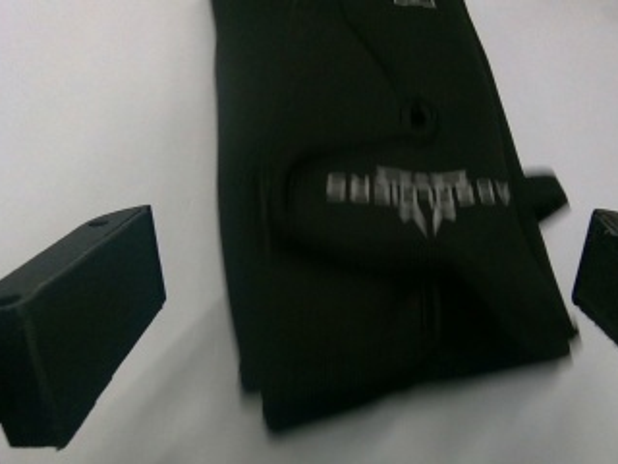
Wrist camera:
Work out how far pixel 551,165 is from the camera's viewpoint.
0.16 m.
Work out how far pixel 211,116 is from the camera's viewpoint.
0.16 m.
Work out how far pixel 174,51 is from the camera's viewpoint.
0.17 m.
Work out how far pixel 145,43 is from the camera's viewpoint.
0.17 m.
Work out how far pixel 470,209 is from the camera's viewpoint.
0.10 m.
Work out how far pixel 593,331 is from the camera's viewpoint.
0.13 m.
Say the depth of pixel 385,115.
0.11 m.
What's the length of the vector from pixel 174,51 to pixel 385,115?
0.11 m.
